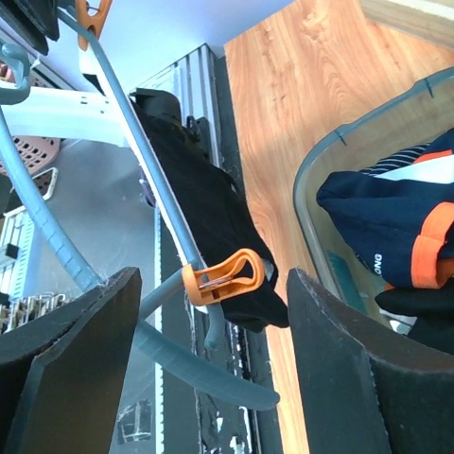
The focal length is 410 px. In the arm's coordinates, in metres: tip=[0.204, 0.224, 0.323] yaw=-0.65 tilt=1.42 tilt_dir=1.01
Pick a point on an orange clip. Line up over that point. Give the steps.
Orange clip: pixel (223, 286)
Going straight down, the gripper lands at: (241, 295)
Offset right in the picture: about -0.008 m
Offset up in the picture: about 0.005 m
Picture right, in the arm's axes = (cos(yaw), sin(yaw)) = (cos(-0.65), sin(-0.65)) = (0.796, -0.605)
Picture up, in the arm's axes = (-sin(yaw), cos(yaw)) = (0.605, 0.796)
Move = offset right * picture right + offset up * picture up = -0.008 * (0.796, -0.605) + 0.005 * (0.605, 0.796) = (-0.003, 0.009) m
Goal = tip + move = (0.204, 0.224) + (-0.003, 0.009) = (0.201, 0.233) m
Distance to move = sqrt((-0.003)^2 + 0.009^2) = 0.009 m
Lined up before moving (within 0.02 m)? 0.009 < 0.02, so yes
